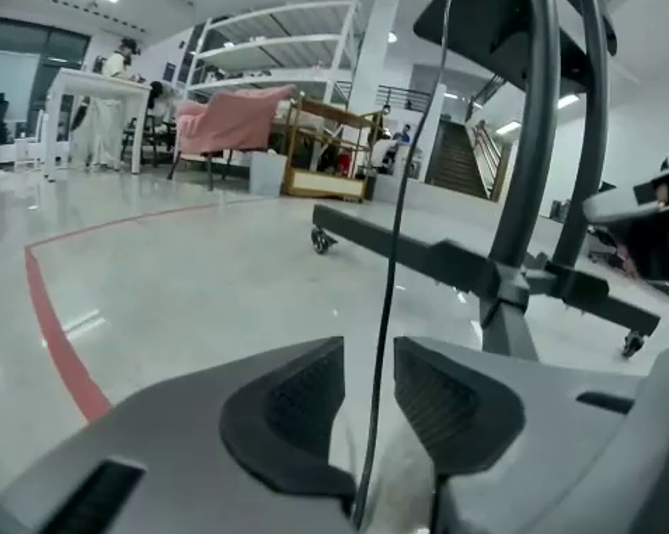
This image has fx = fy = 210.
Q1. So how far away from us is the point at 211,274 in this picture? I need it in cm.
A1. Approximately 37.6 centimeters.

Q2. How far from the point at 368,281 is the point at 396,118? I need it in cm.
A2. Approximately 585.7 centimeters.

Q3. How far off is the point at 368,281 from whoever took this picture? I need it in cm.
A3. Approximately 45.1 centimeters.

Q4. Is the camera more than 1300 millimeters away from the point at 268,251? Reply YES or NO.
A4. NO.

